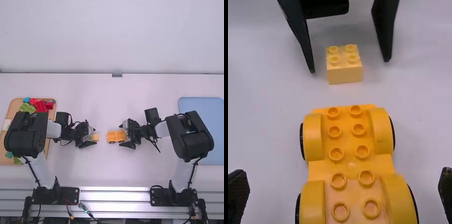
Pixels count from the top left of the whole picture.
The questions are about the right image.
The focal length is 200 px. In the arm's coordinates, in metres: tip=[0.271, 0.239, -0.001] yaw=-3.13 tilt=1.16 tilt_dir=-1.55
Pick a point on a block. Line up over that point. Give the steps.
Block: at (345, 74)
Going straight down, the gripper lands at: (344, 191)
Gap right in the image ~ 0.003 m
Gap up in the image ~ 0.107 m
Image right, in the arm's axes = (cos(yaw), sin(yaw)) = (cos(-3.13), sin(-3.13)) = (-1.000, -0.012)
Image up, in the arm's axes = (-sin(yaw), cos(yaw)) = (0.012, -1.000)
Move = gap right * image right + gap up * image up = 0.003 * (-1.000, -0.012) + 0.107 * (0.012, -1.000) = (-0.002, -0.107) m
Goal = tip + move = (0.271, 0.239) + (-0.002, -0.107) = (0.269, 0.132) m
Distance to move = sqrt((-0.002)**2 + (-0.107)**2) = 0.107 m
Lined up to begin with (within 0.02 m)? 0.107 >= 0.02, so no
